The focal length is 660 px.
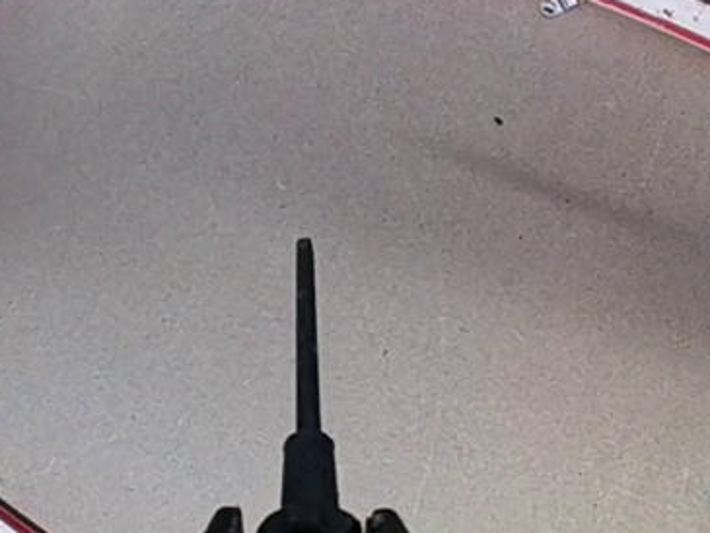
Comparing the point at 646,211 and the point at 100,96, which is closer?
the point at 646,211

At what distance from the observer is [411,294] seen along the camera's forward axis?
0.801 feet

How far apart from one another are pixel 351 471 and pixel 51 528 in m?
0.136

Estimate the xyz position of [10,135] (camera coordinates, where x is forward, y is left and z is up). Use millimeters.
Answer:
(271, 159, 58)

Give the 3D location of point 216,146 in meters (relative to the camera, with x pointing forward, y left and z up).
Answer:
(0.258, 0.055, 0.048)

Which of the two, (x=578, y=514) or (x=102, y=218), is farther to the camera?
(x=102, y=218)

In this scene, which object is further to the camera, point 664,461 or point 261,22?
point 261,22

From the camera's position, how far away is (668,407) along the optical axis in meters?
0.230

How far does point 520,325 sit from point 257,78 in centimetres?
14.2

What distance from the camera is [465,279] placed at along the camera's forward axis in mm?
242

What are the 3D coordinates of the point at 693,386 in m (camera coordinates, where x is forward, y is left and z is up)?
(0.230, -0.130, -0.048)

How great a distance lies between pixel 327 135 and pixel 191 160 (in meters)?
0.056

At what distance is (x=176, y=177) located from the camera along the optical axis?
258 mm

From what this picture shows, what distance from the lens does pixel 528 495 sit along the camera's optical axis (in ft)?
0.767

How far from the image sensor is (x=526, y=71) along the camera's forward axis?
0.805ft

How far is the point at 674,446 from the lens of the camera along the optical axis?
229 millimetres

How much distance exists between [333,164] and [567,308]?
0.341ft

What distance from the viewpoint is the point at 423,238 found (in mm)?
245

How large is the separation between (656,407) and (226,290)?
0.563 ft

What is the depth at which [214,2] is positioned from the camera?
26.4 cm

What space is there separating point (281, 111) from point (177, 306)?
87 millimetres
